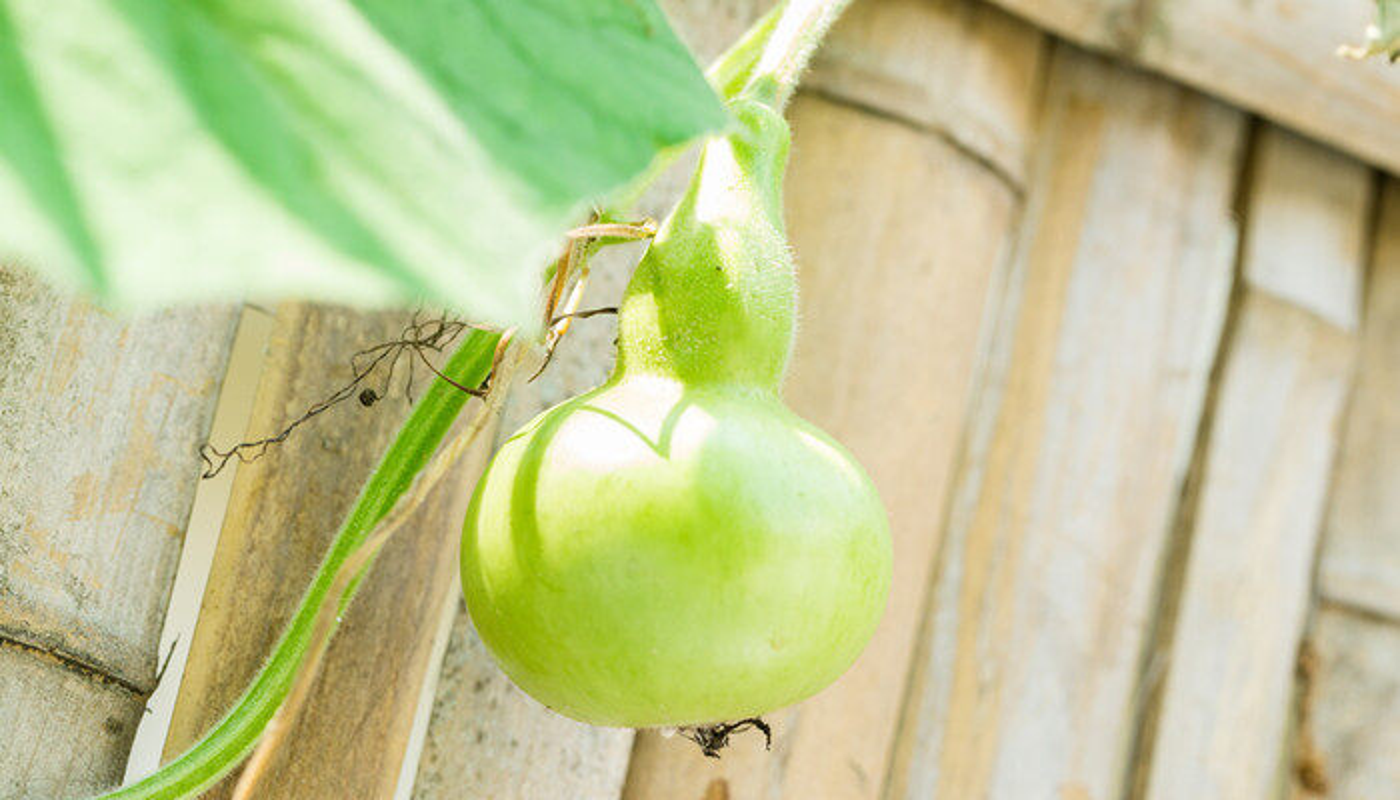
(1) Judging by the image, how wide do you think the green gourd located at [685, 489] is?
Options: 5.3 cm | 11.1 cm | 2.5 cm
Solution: 11.1 cm
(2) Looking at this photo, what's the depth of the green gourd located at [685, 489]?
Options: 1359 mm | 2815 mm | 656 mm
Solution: 656 mm
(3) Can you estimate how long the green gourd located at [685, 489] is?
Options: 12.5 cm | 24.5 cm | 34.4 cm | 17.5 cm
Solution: 17.5 cm
